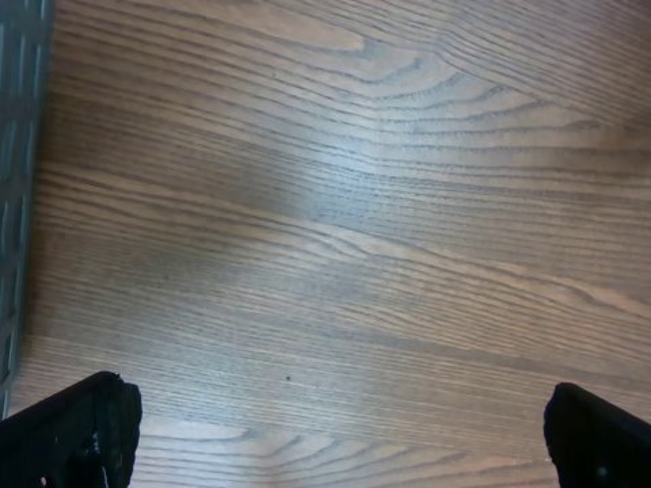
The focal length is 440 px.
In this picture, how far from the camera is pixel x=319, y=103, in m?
0.282 m.

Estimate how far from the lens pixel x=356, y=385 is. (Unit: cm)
33.3 cm.

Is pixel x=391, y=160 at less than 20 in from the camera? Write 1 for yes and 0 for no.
1

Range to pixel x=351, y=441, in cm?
34.5 cm.

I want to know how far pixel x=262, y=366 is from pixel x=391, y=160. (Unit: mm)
171 mm.

